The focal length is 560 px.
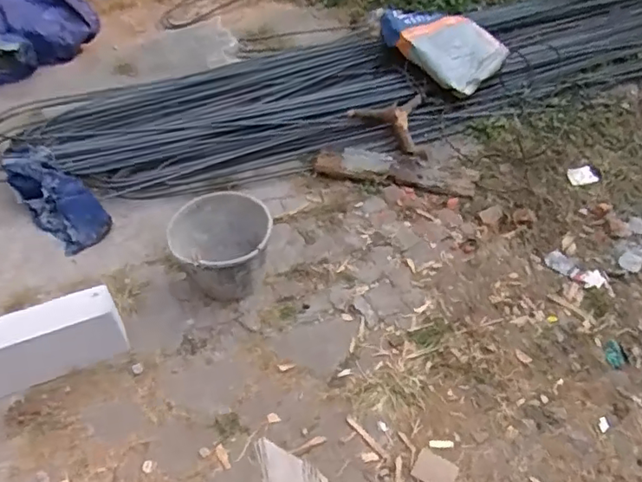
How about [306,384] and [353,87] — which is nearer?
[306,384]

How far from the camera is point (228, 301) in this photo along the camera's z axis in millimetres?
1630

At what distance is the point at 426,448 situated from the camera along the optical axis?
1.382 metres

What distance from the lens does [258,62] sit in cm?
234.2

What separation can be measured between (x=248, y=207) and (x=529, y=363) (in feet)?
2.952

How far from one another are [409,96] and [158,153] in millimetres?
988

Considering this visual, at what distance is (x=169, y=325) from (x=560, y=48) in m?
2.042

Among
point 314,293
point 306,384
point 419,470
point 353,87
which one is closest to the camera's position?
point 419,470

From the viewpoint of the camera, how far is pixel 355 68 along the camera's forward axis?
234.8 centimetres

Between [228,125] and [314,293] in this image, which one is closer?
[314,293]

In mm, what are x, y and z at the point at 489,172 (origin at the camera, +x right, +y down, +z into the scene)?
(596, -241, 1993)

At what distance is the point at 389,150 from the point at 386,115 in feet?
0.493

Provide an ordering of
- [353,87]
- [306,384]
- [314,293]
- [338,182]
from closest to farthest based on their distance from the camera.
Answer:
1. [306,384]
2. [314,293]
3. [338,182]
4. [353,87]

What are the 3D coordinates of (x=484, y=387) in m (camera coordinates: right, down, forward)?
(0.431, 0.384, 1.477)

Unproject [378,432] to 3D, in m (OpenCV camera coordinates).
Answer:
(0.144, 0.481, 1.416)

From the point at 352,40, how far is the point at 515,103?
2.452 ft

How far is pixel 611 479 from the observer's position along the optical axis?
1.306m

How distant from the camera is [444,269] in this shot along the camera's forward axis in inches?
67.91

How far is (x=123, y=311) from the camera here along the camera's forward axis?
1.646 metres

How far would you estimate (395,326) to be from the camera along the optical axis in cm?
160.3

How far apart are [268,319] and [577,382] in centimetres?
84.7

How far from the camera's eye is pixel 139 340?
1549 mm

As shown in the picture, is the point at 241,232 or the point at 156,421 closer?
the point at 156,421
